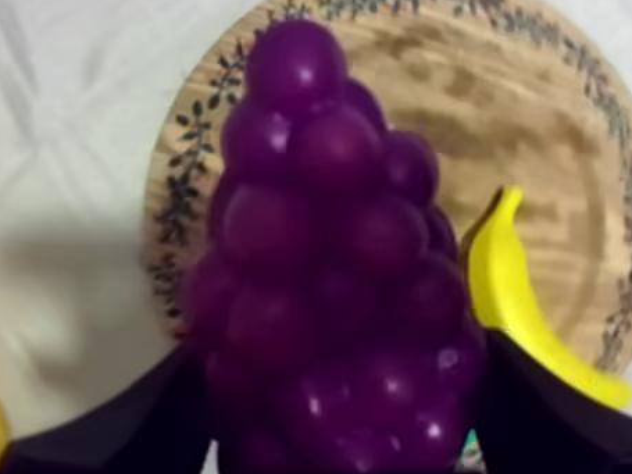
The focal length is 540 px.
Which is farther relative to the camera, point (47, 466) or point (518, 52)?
point (518, 52)

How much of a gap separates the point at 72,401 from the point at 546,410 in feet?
0.97

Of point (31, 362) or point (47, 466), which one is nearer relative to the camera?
point (47, 466)

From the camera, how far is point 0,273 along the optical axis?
29.5cm

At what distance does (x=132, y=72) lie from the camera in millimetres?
298

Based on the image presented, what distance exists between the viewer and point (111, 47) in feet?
0.97

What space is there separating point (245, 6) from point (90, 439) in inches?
11.12

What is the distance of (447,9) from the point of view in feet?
0.98

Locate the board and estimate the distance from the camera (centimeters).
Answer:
[557,127], 30.6 centimeters

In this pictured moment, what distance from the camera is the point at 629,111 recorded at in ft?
0.99

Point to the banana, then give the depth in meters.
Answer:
(518, 309), 0.273 meters

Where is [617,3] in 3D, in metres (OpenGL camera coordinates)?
(0.215, 0.168, -0.315)

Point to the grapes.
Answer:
(329,267)

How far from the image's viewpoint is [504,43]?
301 mm

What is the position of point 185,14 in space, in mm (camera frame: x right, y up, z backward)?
(-80, 134, -299)

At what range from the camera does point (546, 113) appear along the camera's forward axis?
30.6 centimetres

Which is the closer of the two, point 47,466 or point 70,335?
point 47,466

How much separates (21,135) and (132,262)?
4.31 inches

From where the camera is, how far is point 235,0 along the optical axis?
30.1 cm
